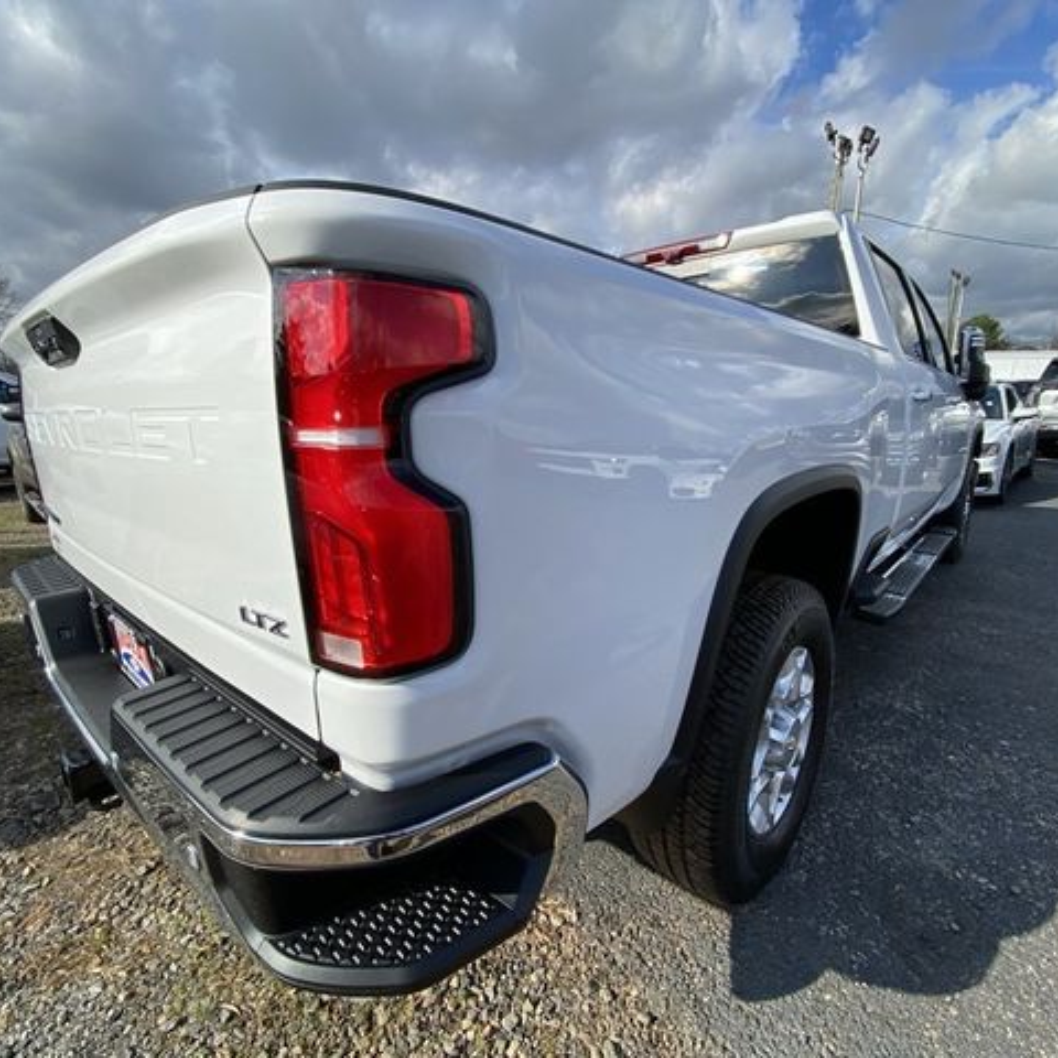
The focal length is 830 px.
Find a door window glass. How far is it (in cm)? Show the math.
Location: (900, 307)
Edge pixels: (873, 247), (926, 362)
Apparent size = sqrt((926 - 873)^2 + (362 - 247)^2) = 127 px
True size ≈ 56.2 cm
Distance from the camera = focal length * true size / apparent size = 830 * 56.2 / 127 = 367.3 cm
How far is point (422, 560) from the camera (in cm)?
122.8
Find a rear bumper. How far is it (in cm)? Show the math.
Location: (305, 814)
Edge pixels: (27, 624), (521, 924)
Apparent size = sqrt((521 - 27)^2 + (924 - 624)^2) = 578 px
True size ≈ 95.5 cm
Distance from the camera = focal length * true size / apparent size = 830 * 95.5 / 578 = 137.1 cm
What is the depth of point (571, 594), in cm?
141.0
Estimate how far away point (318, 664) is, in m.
1.310
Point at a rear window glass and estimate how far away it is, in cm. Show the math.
Location: (790, 281)
Edge pixels: (686, 276), (851, 294)
Apparent size = sqrt((851 - 686)^2 + (294 - 276)^2) = 166 px
True size ≈ 66.3 cm
Distance from the camera = focal length * true size / apparent size = 830 * 66.3 / 166 = 331.5 cm
